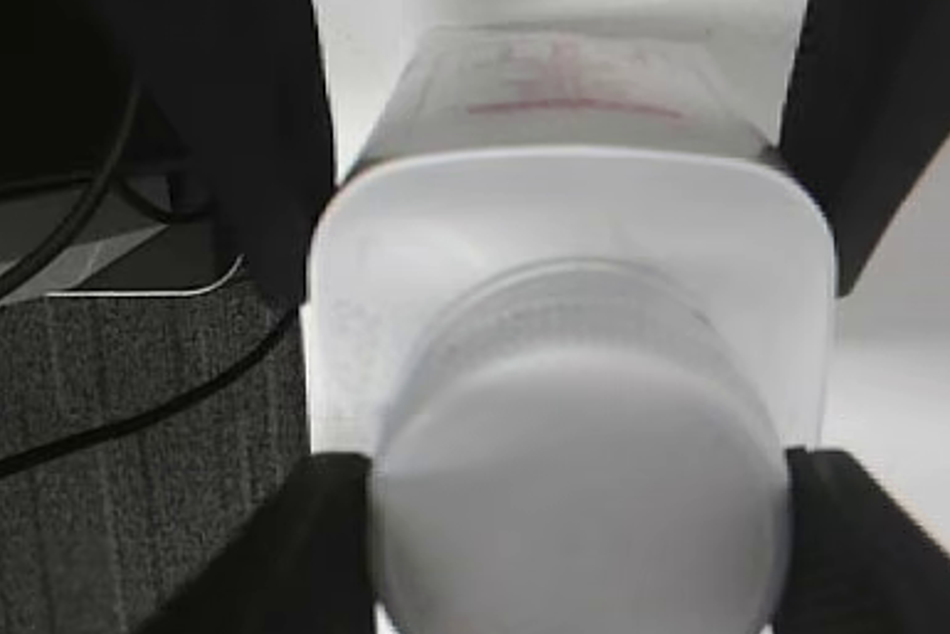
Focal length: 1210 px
[request] Which one is the hand closer to, the bottle or the cap?
a) the bottle
b) the cap
[reply] b
